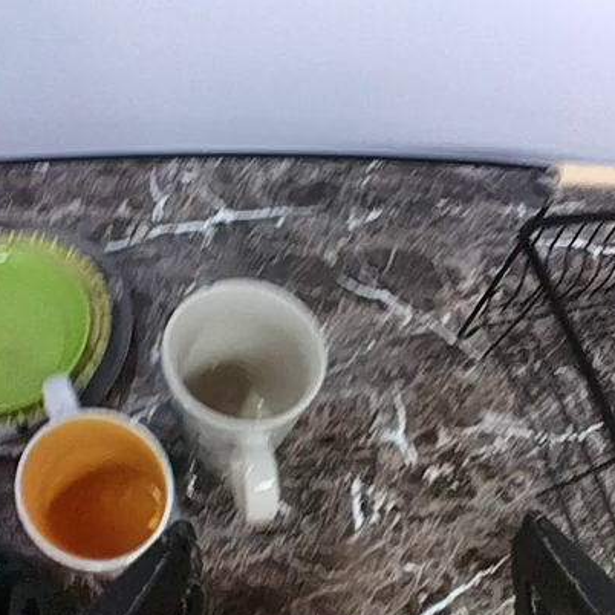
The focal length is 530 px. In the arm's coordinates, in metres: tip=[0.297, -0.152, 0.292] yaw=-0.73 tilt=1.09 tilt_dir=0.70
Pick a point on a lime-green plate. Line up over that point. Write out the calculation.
Lime-green plate: pixel (0, 323)
Where the gripper would land: (246, 589)
Offset right in the image ≈ -0.213 m
Offset up in the image ≈ 0.162 m
Image right, in the arm's axes = (cos(yaw), sin(yaw)) = (cos(-0.73), sin(-0.73)) = (0.745, -0.667)
Image up, in the arm's axes = (-sin(yaw), cos(yaw)) = (0.667, 0.745)
Move = offset right × image right + offset up × image up = -0.213 × (0.745, -0.667) + 0.162 × (0.667, 0.745) = (-0.051, 0.263) m
Target = tip + move = (0.297, -0.152) + (-0.051, 0.263) = (0.246, 0.111) m
Distance to move = √((-0.051)² + 0.263²) = 0.268 m
Lined up already (within 0.02 m)? 0.268 ≥ 0.02, so no
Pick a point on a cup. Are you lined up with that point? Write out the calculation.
Cup: pixel (95, 488)
Where the gripper would land: (246, 589)
Offset right in the image ≈ -0.103 m
Offset up in the image ≈ 0.047 m
Image right, in the arm's axes = (cos(yaw), sin(yaw)) = (cos(-0.73), sin(-0.73)) = (0.745, -0.667)
Image up, in the arm's axes = (-sin(yaw), cos(yaw)) = (0.667, 0.745)
Move = offset right × image right + offset up × image up = -0.103 × (0.745, -0.667) + 0.047 × (0.667, 0.745) = (-0.045, 0.104) m
Target = tip + move = (0.297, -0.152) + (-0.045, 0.104) = (0.252, -0.048) m
Distance to move = √((-0.045)² + 0.104²) = 0.113 m
Lined up (within 0.02 m)? 0.113 ≥ 0.02, so no
